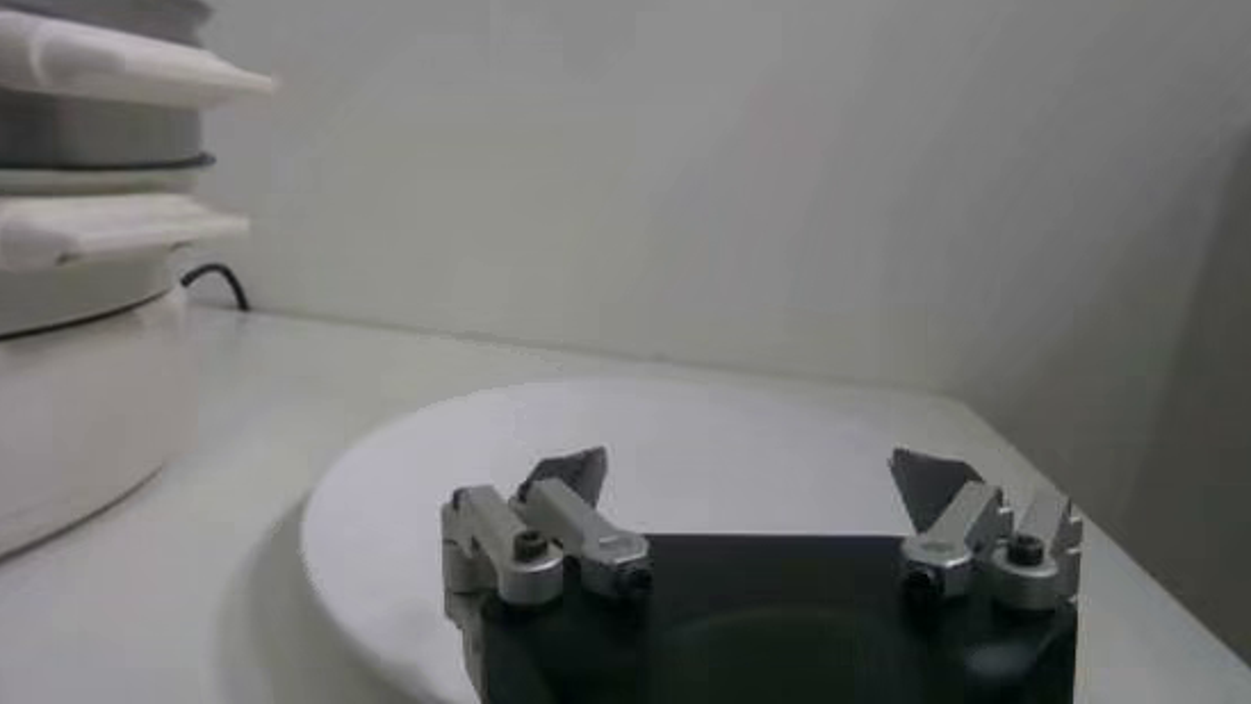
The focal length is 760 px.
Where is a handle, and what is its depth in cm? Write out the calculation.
Pixel: (42, 55)
Opposite edges: (120, 99), (131, 36)
Size in the image = sqrt((131 - 120)**2 + (99 - 36)**2) = 64 px
Real size ~ 2.1 cm
Depth = focal length * real size / size in the image = 760 * 2.1 / 64 = 24.9 cm
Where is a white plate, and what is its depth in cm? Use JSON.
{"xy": [732, 461], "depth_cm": 44.5}
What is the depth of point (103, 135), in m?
0.274
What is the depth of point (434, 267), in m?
0.640
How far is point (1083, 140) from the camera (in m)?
0.654
